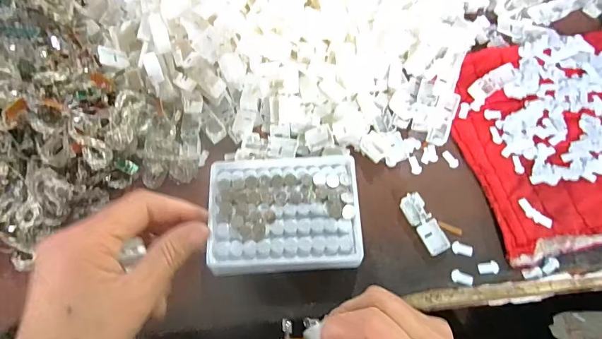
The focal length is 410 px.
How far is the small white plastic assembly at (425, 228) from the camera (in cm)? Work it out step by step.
Opposite edges: (405, 195), (443, 252)
Actual size: about 6.2 cm
Size in the image = sqrt((443 - 405)^2 + (252 - 195)^2) = 69 px
Distance from the camera = focal length * actual size / size in the image = 410 * 6.2 / 69 = 36.8 cm
